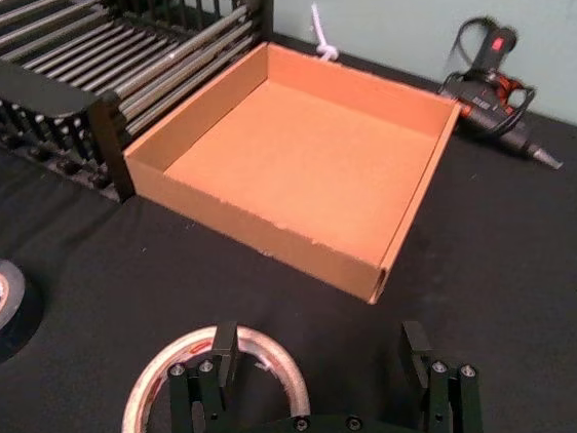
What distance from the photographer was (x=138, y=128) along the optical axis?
0.298m

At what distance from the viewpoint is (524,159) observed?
35.4cm

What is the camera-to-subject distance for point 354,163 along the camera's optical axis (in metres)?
0.344

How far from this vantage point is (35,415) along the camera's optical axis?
8.33 inches

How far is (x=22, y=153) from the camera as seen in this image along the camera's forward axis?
0.337m

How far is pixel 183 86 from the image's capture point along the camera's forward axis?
332 mm

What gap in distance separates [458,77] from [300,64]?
0.150 meters

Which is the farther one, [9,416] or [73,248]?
[73,248]

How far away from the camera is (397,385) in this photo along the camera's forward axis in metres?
0.223

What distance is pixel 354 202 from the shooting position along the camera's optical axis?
314 millimetres

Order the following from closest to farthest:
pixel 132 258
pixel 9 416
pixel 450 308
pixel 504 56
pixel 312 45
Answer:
pixel 9 416, pixel 450 308, pixel 132 258, pixel 504 56, pixel 312 45

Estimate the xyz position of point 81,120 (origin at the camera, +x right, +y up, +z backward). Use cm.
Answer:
(-12.8, 5.9, -25.3)

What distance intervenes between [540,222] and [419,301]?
5.18 inches

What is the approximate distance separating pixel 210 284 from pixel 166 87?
0.155 metres

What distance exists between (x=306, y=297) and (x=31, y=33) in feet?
1.246

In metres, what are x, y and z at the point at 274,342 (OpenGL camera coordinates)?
(-0.008, -0.074, -0.239)

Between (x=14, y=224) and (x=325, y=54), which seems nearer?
(x=14, y=224)

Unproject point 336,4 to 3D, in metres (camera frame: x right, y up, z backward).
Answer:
(0.054, 0.240, -0.451)

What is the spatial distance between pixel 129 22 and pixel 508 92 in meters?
0.423

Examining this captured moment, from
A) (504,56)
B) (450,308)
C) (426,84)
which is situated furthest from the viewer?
(426,84)

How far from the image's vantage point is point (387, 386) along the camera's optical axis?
0.223 m

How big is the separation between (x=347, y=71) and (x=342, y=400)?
0.931 feet

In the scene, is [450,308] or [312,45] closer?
[450,308]
